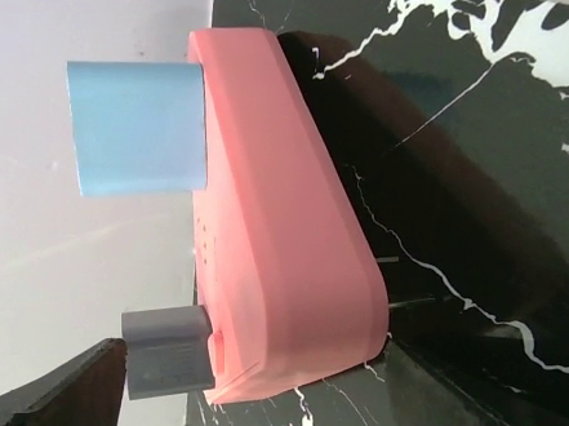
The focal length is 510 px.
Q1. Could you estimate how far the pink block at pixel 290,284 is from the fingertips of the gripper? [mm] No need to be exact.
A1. 42 millimetres.

